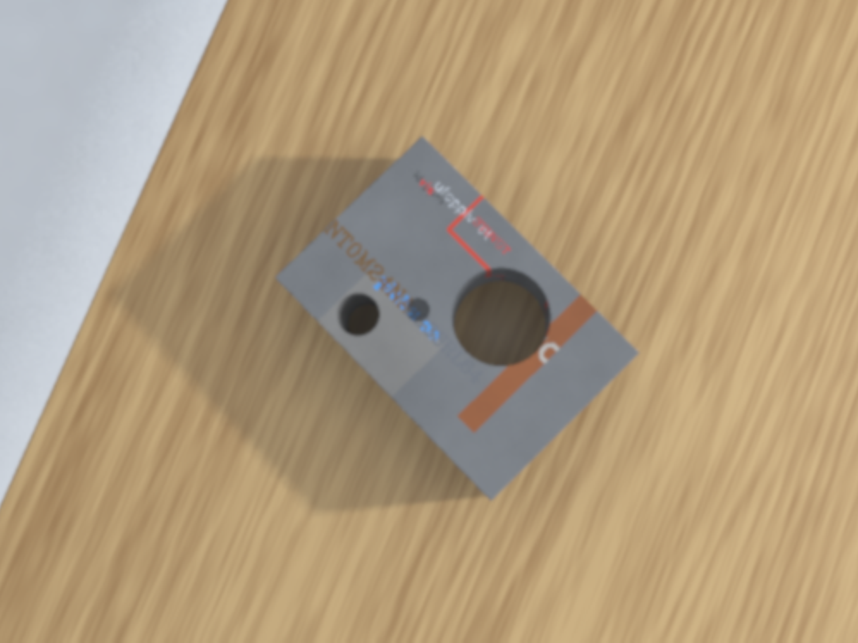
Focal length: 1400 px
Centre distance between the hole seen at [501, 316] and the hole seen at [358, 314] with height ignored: 2.5 inches
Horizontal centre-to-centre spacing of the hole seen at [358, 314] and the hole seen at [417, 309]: 1.1 inches
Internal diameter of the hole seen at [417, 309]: 0.4 inches
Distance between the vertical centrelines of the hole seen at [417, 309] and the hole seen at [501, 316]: 1.5 inches
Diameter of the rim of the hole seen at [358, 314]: 0.8 inches
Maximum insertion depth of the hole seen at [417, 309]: 0.2 inches
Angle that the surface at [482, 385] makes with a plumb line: 90°
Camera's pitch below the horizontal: 85°
